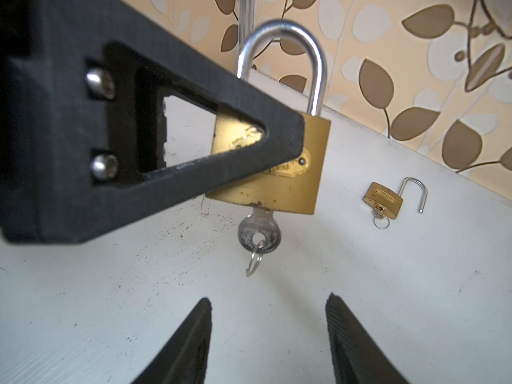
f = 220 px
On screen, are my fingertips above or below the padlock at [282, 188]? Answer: below
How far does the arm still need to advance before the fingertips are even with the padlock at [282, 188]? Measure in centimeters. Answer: 1.7 centimeters
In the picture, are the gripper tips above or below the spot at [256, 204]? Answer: below
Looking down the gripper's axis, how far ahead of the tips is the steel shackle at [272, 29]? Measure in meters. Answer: 0.042 meters
